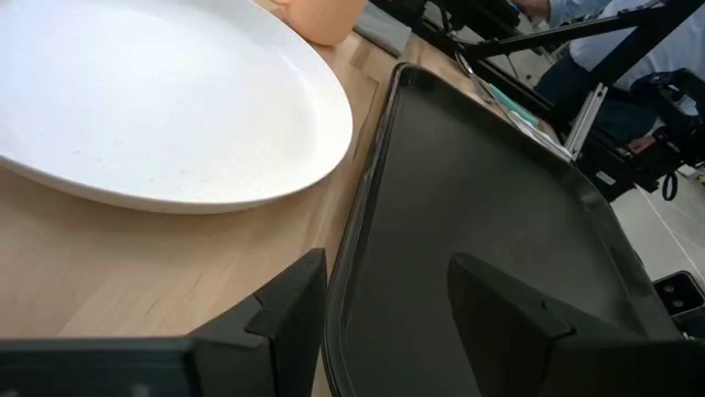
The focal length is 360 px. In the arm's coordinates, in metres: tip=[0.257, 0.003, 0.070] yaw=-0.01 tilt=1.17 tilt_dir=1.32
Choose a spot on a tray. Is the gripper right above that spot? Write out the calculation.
Tray: at (442, 174)
Where the gripper would land: (298, 349)
Offset right in the image ~ 0.110 m
Offset up in the image ~ 0.166 m
Image right, in the arm's axes = (cos(yaw), sin(yaw)) = (cos(-0.01), sin(-0.01)) = (1.000, -0.010)
Image up, in the arm's axes = (-sin(yaw), cos(yaw)) = (0.010, 1.000)
Move = offset right * image right + offset up * image up = 0.110 * (1.000, -0.010) + 0.166 * (0.010, 1.000) = (0.112, 0.165) m
New position = tip + move = (0.257, 0.003) + (0.112, 0.165) = (0.369, 0.168) m
Length of the move = sqrt(0.112**2 + 0.165**2) = 0.199 m
Lined up (within 0.02 m)? 0.199 >= 0.02, so no
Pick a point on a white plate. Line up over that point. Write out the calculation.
White plate: at (174, 106)
Where the gripper would land: (298, 349)
Offset right in the image ~ -0.092 m
Offset up in the image ~ 0.117 m
Image right, in the arm's axes = (cos(yaw), sin(yaw)) = (cos(-0.01), sin(-0.01)) = (1.000, -0.010)
Image up, in the arm's axes = (-sin(yaw), cos(yaw)) = (0.010, 1.000)
Move = offset right * image right + offset up * image up = -0.092 * (1.000, -0.010) + 0.117 * (0.010, 1.000) = (-0.091, 0.118) m
New position = tip + move = (0.257, 0.003) + (-0.091, 0.118) = (0.166, 0.121) m
Length of the move = sqrt((-0.091)**2 + 0.118**2) = 0.149 m
Lined up to begin with (within 0.02 m)? 0.149 >= 0.02, so no
